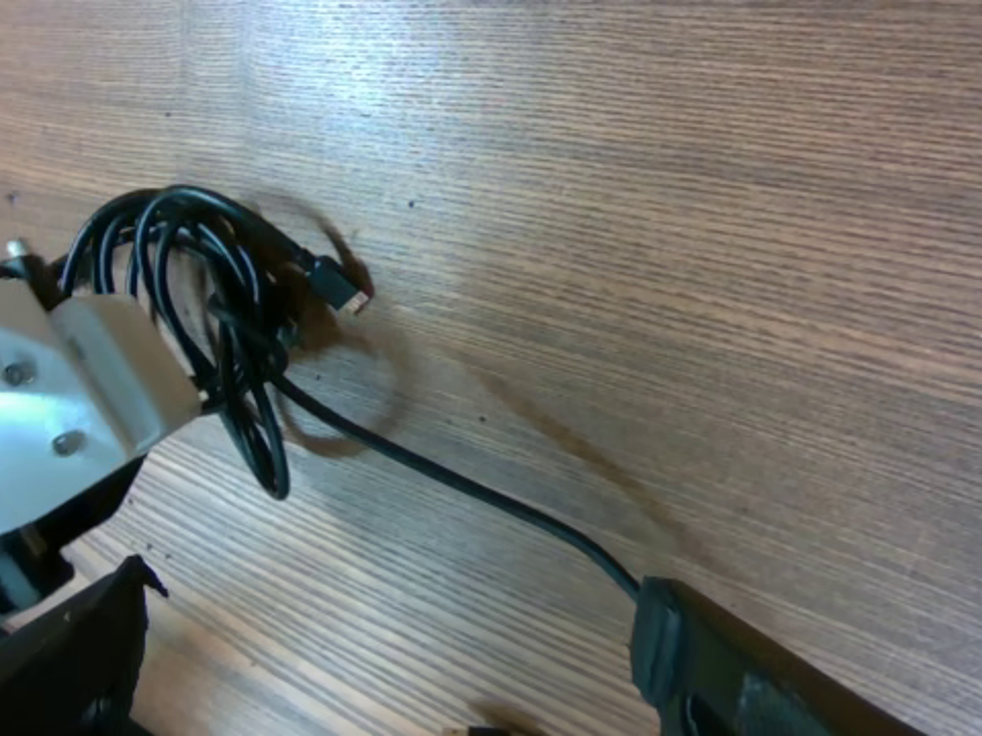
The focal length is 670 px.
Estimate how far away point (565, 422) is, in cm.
25.4
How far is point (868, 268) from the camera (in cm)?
19.7
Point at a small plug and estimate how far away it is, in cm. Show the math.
Position in the image: (334, 287)
Edges: (313, 264), (359, 310)
Span in pixels = sqrt((359 - 313)**2 + (310 - 264)**2) = 65 px
True span ~ 2.8 cm
Depth = focal length * true span / span in pixels = 670 * 2.8 / 65 = 28.9 cm
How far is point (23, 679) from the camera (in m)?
0.065
